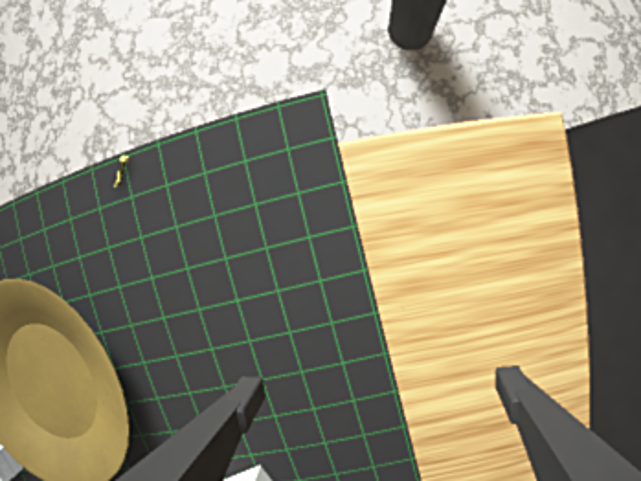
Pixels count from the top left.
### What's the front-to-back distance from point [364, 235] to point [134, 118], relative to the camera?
25.4 inches.

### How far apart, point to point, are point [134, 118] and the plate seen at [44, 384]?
29.2 inches.

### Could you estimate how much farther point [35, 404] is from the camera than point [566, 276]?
1.6 inches.

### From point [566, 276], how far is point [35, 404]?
14.6 inches.

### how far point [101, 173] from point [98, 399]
5.7 inches.

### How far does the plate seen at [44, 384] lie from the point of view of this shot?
10.6 inches.

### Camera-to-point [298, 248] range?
9.7 inches.

